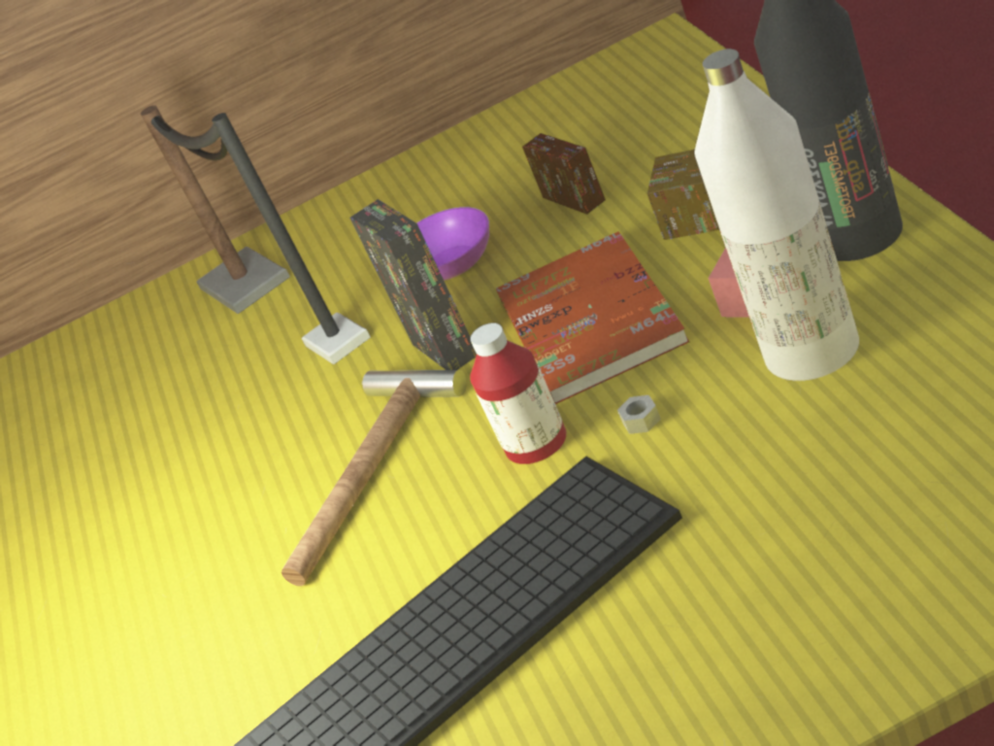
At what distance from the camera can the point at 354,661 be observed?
1.379 metres

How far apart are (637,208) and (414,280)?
0.313 meters

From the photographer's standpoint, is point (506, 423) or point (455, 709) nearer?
point (455, 709)

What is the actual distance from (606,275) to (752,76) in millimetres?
399

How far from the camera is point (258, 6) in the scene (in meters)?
1.957

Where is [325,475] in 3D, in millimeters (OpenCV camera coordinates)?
(-170, 102, 1627)

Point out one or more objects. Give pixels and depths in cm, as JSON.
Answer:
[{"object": "bowl", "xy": [455, 239], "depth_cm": 187.3}, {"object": "keyboard", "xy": [475, 616], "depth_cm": 136.9}]

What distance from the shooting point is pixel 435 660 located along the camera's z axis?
1350 millimetres

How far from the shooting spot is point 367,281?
188.9 cm

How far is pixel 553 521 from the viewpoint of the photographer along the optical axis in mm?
1427

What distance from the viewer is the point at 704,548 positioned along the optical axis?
4.458 feet

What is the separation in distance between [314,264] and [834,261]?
0.739 m

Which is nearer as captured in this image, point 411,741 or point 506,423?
point 411,741

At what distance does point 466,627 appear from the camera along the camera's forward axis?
1.366 meters

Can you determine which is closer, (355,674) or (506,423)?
(355,674)

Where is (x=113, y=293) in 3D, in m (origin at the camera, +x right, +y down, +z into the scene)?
(-0.486, -0.100, 2.074)

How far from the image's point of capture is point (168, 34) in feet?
6.359

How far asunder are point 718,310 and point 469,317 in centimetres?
28.9
